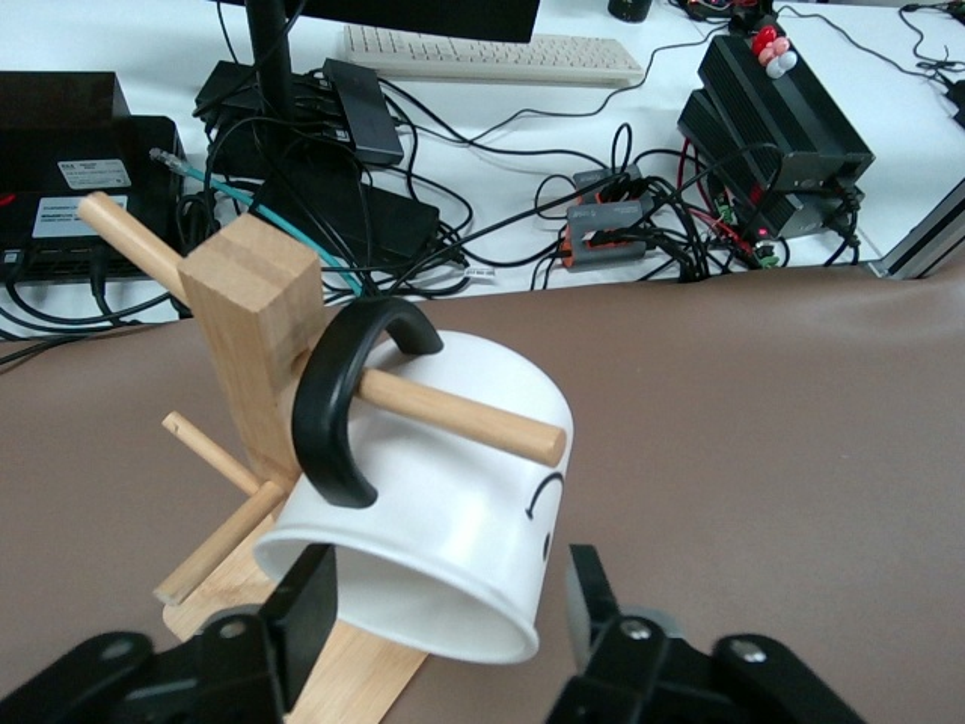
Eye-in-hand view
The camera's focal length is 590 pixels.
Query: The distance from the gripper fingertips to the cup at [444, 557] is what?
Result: 0.013 m.
